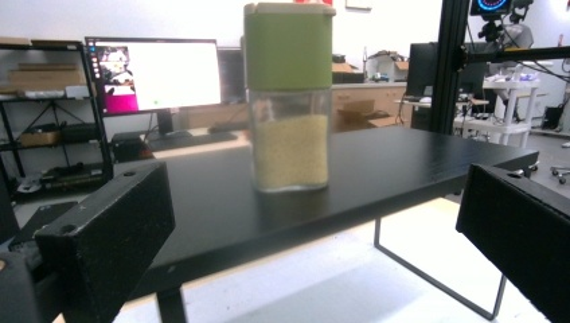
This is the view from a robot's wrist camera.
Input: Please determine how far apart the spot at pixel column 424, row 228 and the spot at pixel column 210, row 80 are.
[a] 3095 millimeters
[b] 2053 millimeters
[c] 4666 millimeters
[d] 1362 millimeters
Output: d
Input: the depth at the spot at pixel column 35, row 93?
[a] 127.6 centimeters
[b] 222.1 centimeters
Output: b
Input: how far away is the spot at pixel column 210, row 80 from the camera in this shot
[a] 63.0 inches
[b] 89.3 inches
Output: a
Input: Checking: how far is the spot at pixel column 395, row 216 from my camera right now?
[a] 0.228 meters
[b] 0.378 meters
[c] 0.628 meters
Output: c
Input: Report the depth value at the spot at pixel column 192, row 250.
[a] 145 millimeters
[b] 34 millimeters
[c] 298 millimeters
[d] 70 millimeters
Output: a
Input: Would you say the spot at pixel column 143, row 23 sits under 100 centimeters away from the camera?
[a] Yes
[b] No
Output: b
